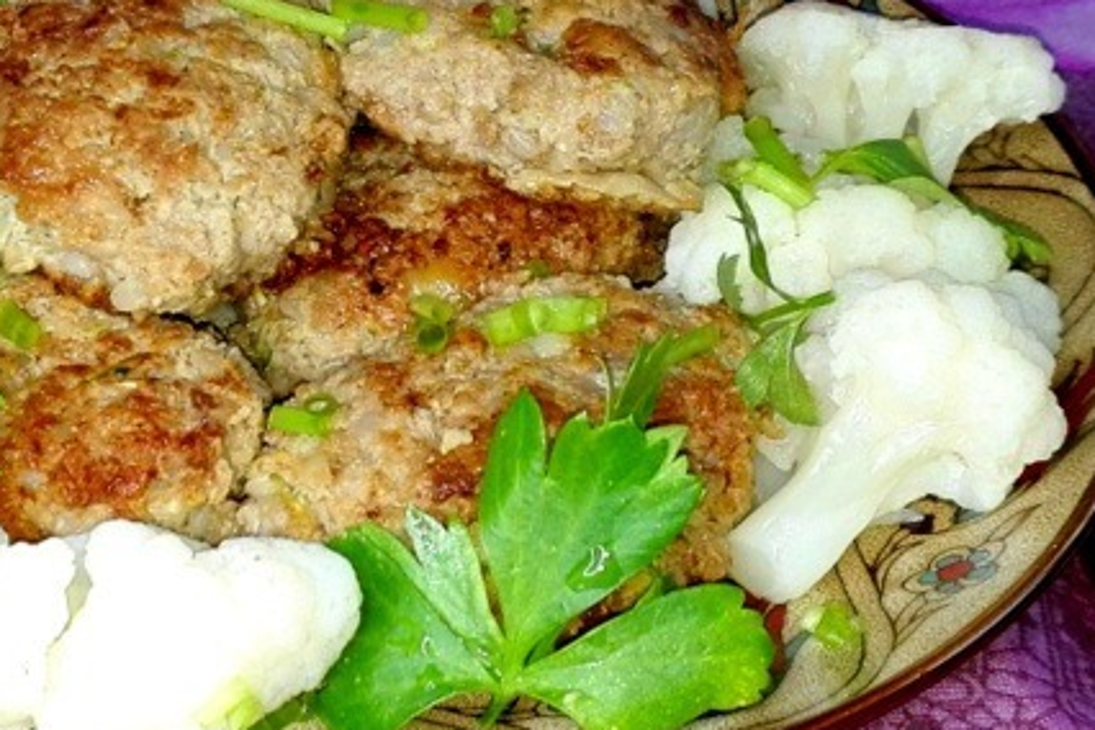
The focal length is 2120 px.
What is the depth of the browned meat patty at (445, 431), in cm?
30.7
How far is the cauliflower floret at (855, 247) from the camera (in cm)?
34.6
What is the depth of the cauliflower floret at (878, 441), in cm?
31.9
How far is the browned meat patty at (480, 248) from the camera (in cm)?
34.0
